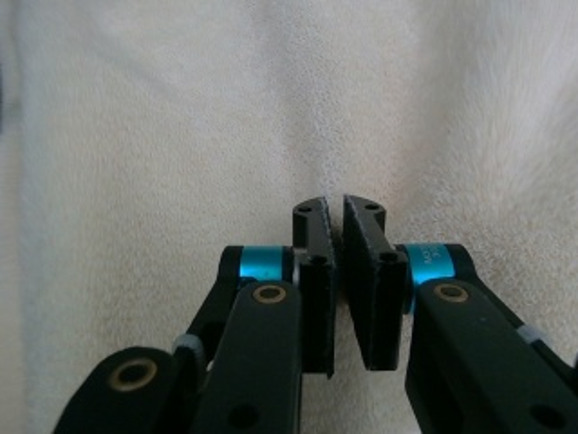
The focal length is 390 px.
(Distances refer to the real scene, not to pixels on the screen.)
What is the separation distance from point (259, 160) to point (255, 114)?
2.1 cm

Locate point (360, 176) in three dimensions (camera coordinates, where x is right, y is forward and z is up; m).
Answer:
(0.026, 0.145, 0.015)

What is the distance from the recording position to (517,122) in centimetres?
14.9

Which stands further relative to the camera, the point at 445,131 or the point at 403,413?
the point at 445,131

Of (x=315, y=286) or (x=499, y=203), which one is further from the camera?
(x=499, y=203)

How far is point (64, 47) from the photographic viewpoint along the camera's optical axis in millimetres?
176

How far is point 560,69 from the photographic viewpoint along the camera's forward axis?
0.510 ft

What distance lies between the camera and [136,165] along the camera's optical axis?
15.6 centimetres

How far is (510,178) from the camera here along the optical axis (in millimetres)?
128

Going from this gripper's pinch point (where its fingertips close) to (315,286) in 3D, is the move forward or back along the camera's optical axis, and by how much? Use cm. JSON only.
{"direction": "back", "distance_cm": 3.3}

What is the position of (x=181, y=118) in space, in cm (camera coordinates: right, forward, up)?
(-4.5, 16.6, 4.1)

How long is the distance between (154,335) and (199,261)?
2.8cm

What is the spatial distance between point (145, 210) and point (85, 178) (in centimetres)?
2.9

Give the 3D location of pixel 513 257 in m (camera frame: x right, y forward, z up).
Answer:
(0.068, 0.118, -0.012)

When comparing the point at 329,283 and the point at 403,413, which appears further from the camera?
the point at 403,413

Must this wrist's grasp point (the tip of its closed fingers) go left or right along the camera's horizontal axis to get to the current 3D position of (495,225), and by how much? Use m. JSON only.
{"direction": "right", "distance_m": 0.055}

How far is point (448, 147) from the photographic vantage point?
0.450 ft

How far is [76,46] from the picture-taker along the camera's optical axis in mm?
176

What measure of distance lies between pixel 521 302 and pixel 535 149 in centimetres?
6.3

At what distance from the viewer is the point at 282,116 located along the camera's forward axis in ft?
0.53

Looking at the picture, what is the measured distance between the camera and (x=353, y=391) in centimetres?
10.6

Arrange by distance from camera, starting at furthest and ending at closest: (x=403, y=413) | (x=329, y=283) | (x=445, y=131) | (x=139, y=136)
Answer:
(x=139, y=136) > (x=445, y=131) > (x=403, y=413) > (x=329, y=283)

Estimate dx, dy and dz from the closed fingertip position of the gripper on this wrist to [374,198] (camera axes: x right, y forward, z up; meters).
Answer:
(0.021, 0.029, 0.013)

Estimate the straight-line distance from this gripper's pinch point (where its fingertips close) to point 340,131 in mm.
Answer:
57

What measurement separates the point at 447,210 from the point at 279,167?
0.06 m

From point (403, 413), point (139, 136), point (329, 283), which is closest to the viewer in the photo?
point (329, 283)

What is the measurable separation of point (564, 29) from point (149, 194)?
182mm
